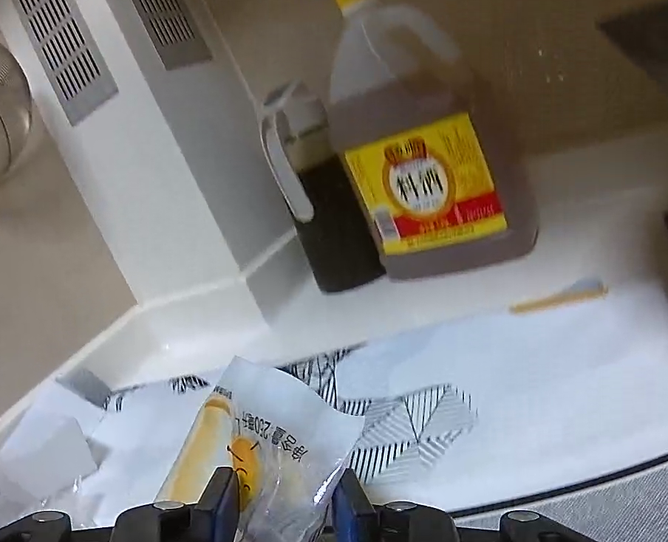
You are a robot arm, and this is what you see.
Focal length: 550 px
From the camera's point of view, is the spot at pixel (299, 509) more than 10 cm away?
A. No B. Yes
B.
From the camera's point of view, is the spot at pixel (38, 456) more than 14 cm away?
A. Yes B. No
A.
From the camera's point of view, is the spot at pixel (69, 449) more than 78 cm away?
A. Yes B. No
B.
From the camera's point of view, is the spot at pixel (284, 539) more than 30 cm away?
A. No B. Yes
A.
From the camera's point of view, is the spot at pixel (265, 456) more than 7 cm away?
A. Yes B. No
A.
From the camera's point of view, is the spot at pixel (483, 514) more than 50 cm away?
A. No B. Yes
A.
